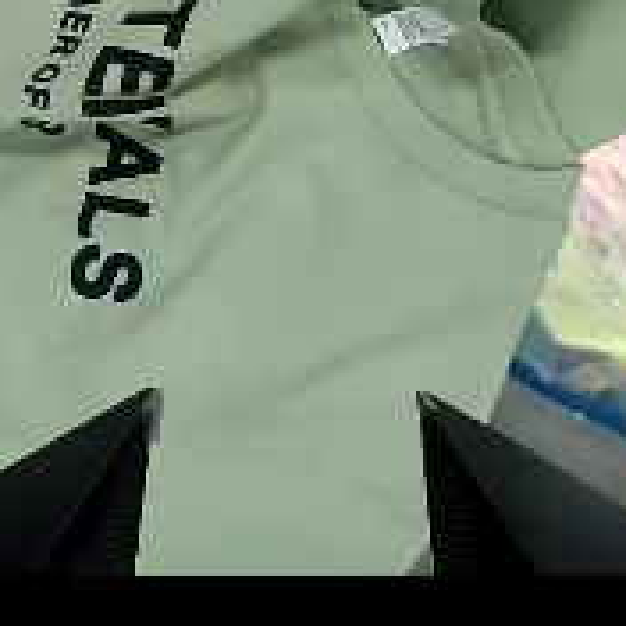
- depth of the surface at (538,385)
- 420 mm
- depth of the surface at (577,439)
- 416 mm
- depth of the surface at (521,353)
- 423 mm
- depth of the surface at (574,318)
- 420 mm
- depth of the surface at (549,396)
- 419 mm
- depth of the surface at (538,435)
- 419 mm
